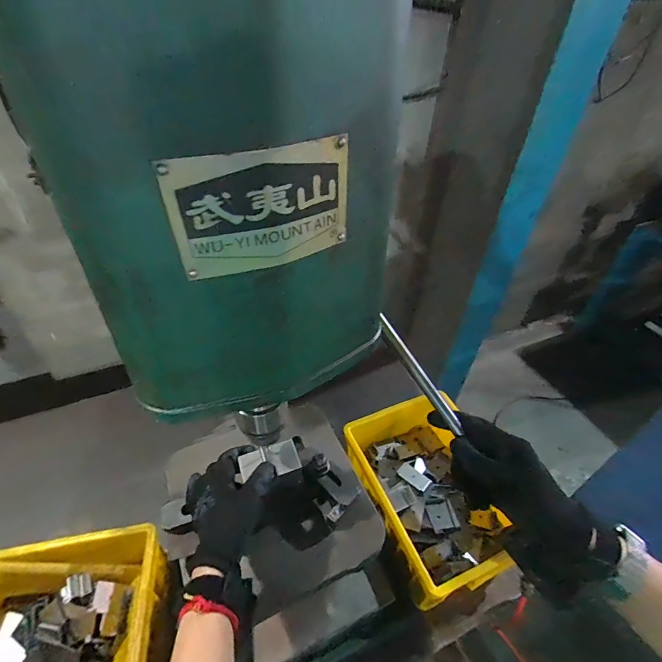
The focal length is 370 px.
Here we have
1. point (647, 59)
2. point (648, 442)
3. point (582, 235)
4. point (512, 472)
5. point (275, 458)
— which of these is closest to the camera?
point (512, 472)

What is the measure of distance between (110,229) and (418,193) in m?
1.223

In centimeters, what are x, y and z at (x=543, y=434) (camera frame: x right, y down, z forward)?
(102.2, 49.6, 178.5)

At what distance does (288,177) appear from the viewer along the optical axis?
154mm

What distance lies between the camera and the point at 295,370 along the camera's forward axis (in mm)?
229

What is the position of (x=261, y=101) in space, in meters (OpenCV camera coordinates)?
(-0.027, -0.090, 0.146)

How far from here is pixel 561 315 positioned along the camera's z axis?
2.335m

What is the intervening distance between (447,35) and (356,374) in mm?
950

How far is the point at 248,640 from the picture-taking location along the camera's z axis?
353 mm

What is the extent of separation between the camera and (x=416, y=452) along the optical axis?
82.9cm

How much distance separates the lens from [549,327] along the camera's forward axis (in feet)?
7.841

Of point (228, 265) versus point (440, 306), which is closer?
point (228, 265)

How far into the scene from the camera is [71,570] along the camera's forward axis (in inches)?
21.85

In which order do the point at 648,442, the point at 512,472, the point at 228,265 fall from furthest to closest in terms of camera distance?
the point at 648,442, the point at 512,472, the point at 228,265

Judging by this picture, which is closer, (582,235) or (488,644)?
(488,644)

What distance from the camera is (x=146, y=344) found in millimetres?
197

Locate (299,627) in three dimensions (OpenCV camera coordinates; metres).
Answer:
(-0.048, 0.463, 0.580)

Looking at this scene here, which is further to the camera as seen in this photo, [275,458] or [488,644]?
[488,644]

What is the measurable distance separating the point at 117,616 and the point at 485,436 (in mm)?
623

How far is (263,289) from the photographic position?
187 mm

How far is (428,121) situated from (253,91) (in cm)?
127.2

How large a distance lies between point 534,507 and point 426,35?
127.3cm

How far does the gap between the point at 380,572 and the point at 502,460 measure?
17.83 inches
